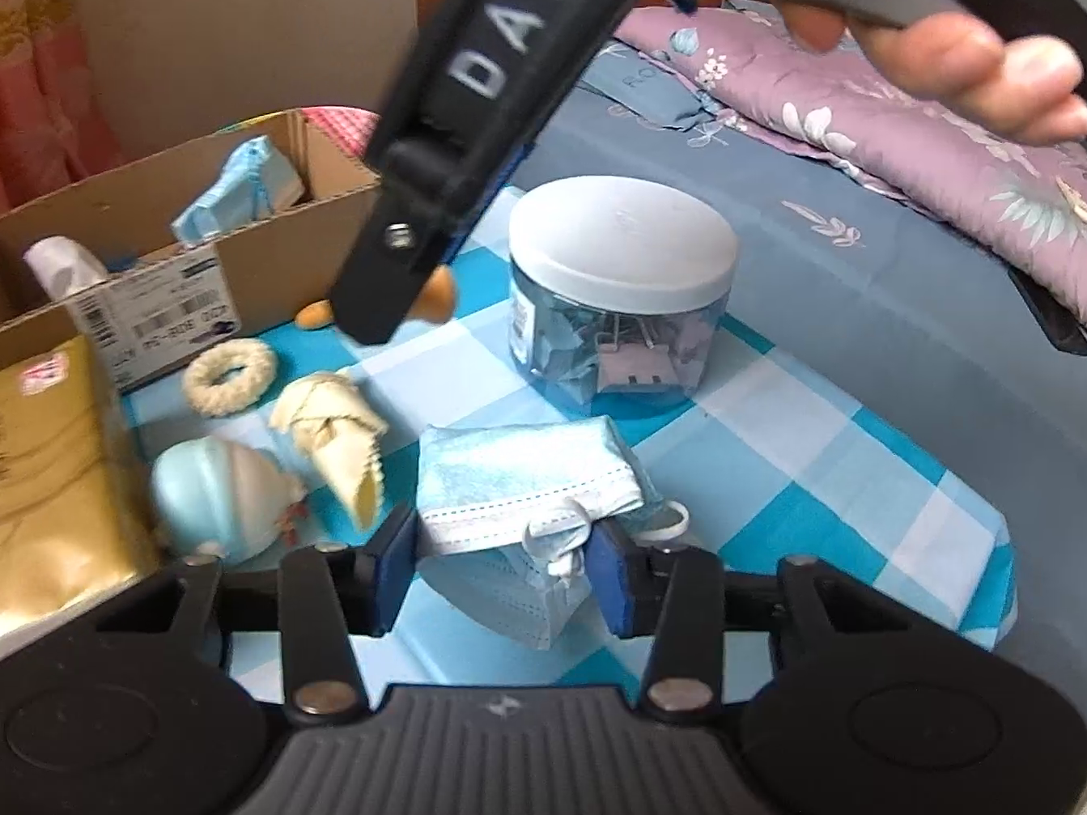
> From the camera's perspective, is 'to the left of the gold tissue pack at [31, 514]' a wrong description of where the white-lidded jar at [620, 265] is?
yes
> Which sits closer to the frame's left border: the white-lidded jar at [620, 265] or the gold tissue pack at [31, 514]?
the gold tissue pack
